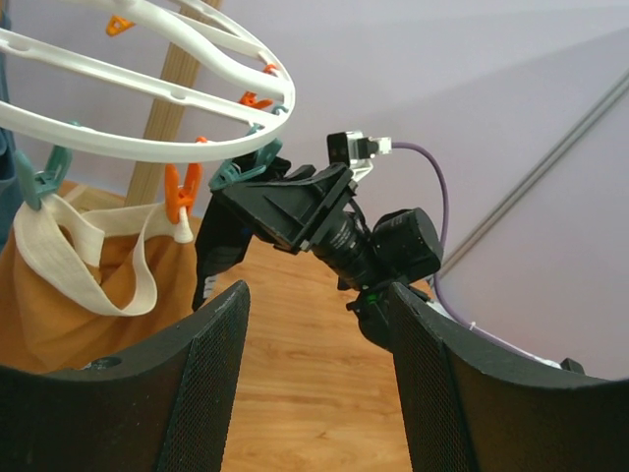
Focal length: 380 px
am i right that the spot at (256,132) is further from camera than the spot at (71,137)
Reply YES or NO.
YES.
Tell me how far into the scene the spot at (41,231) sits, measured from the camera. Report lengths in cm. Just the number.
25.6
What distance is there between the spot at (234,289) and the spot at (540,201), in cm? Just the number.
110.4
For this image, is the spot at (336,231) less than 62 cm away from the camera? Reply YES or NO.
YES.
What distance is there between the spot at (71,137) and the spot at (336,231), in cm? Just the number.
23.5
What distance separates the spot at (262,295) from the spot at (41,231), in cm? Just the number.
59.8
